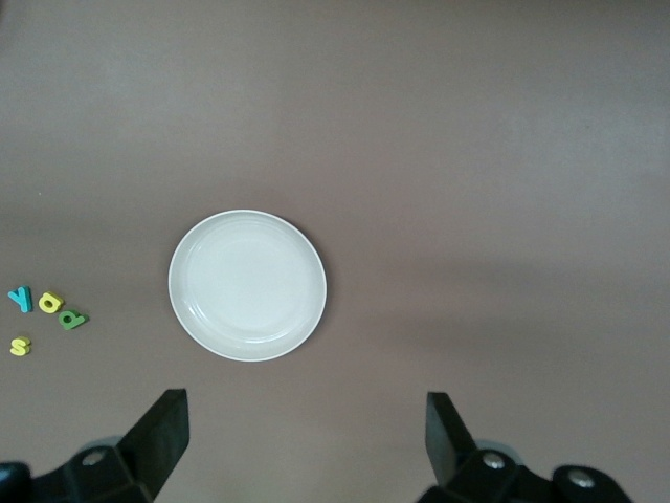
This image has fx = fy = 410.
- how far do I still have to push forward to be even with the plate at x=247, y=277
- 36 cm
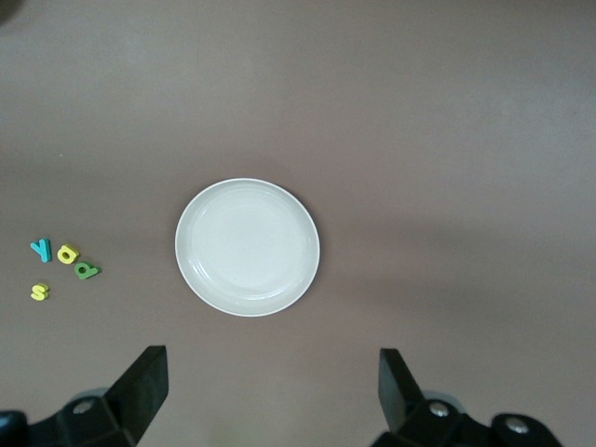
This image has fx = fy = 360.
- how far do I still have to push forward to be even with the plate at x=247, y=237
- 35 cm
